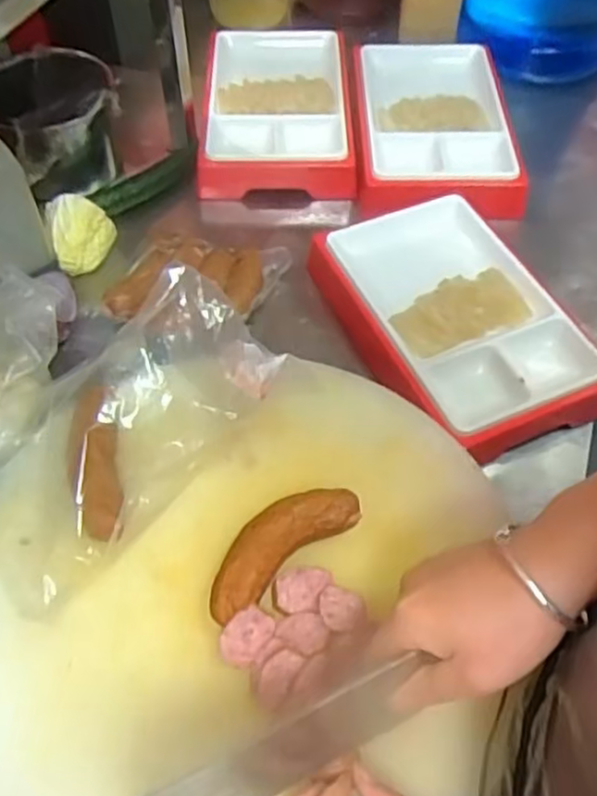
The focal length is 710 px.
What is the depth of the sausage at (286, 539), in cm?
51.3
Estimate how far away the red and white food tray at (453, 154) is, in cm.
83.8
